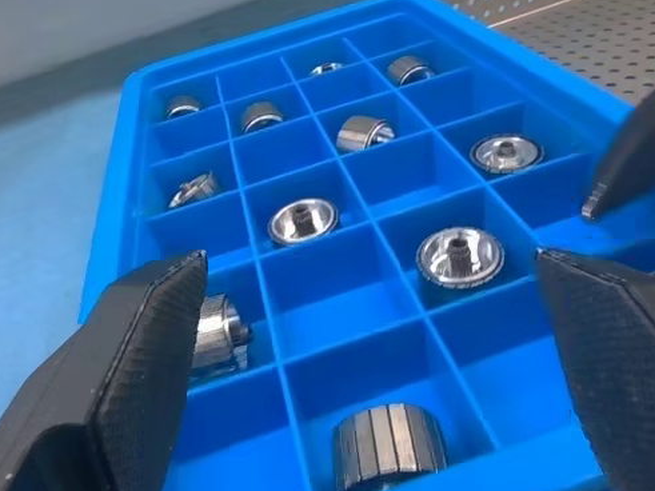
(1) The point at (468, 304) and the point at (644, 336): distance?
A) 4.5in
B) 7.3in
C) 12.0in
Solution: A
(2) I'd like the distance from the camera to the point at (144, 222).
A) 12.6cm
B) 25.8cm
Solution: B
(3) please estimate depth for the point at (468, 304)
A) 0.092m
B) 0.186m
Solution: B
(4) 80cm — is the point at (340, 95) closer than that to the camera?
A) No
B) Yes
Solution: B
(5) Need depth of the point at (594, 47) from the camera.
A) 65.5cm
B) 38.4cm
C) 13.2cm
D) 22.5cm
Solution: B
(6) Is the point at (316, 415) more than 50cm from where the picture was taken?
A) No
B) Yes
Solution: A
